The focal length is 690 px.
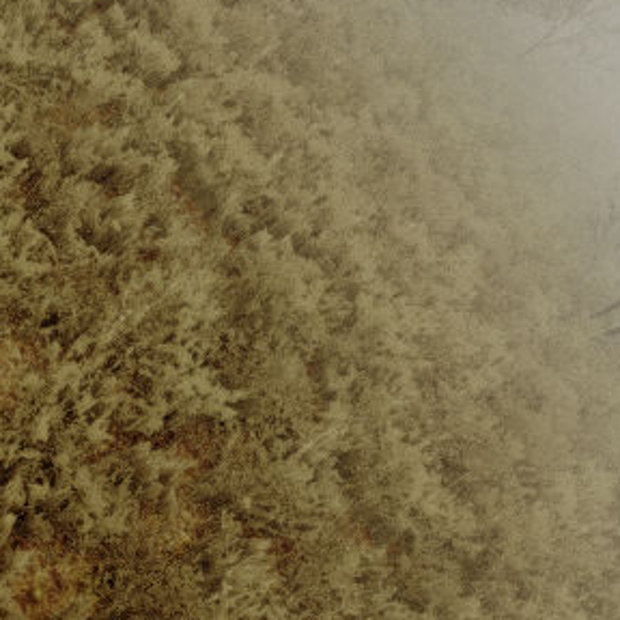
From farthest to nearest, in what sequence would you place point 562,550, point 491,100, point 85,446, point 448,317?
point 491,100, point 448,317, point 562,550, point 85,446

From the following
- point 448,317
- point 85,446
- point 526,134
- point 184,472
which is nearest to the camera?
point 85,446

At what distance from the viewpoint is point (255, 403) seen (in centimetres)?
433

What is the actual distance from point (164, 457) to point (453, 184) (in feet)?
25.4

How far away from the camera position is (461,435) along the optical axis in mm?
5882

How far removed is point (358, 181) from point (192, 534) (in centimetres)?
426

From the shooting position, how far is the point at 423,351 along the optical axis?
6248mm

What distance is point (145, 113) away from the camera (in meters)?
4.79

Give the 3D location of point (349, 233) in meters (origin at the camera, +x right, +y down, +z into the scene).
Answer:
(0.35, -0.73, 6.37)

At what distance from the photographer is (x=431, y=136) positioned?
10.5 meters

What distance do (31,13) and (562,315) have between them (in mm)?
9700

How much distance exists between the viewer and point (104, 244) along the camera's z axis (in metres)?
4.33

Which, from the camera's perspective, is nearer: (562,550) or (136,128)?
(136,128)

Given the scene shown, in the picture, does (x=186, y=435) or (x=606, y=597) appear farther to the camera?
(x=606, y=597)

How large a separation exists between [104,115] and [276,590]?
3.50 m

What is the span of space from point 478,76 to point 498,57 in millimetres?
2740

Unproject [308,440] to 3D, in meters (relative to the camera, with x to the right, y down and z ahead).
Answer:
(-0.02, 0.79, 4.43)

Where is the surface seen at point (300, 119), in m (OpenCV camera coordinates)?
(-0.11, -1.97, 6.88)

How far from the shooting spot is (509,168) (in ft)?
44.3

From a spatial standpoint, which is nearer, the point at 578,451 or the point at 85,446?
the point at 85,446

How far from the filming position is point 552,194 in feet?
50.3

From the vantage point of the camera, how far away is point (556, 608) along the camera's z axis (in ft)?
18.4

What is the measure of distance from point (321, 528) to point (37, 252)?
229cm
